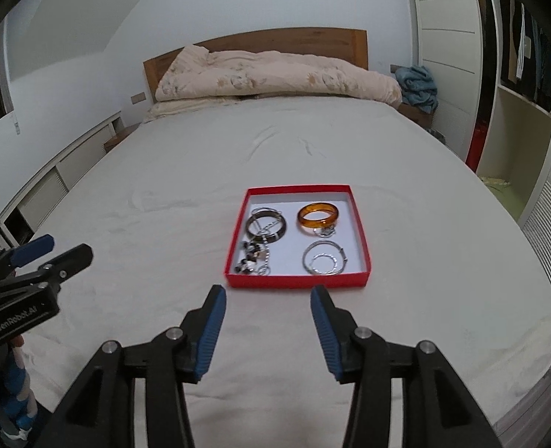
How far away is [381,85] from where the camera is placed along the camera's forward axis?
1077 millimetres

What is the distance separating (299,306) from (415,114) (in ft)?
5.593

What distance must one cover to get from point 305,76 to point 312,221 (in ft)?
3.762

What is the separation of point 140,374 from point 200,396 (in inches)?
8.30

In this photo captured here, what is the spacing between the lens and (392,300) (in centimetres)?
27.6

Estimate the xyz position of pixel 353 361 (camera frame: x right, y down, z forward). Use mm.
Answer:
(28, 49, 67)

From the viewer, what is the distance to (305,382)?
21.4 centimetres

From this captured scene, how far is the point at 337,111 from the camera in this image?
0.952m

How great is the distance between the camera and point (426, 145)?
0.653 metres

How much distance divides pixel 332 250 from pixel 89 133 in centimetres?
204.5

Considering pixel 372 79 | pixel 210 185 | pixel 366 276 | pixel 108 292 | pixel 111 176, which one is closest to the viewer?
pixel 366 276

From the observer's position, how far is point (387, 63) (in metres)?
1.358

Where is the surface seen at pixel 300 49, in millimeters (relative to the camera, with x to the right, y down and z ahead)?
(201, -1314, 1324)

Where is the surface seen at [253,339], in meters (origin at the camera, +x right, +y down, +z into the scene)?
(-0.028, 0.146, 0.261)

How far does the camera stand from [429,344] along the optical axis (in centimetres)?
6.4

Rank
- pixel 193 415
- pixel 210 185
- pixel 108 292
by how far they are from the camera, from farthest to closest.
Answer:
1. pixel 210 185
2. pixel 108 292
3. pixel 193 415

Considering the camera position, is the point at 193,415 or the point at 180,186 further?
the point at 180,186

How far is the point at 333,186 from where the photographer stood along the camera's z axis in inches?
16.50

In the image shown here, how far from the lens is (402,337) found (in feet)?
0.766

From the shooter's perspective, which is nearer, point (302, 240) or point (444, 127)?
point (302, 240)

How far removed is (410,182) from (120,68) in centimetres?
234.5

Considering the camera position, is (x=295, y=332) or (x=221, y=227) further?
(x=221, y=227)

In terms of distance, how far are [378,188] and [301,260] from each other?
268 mm
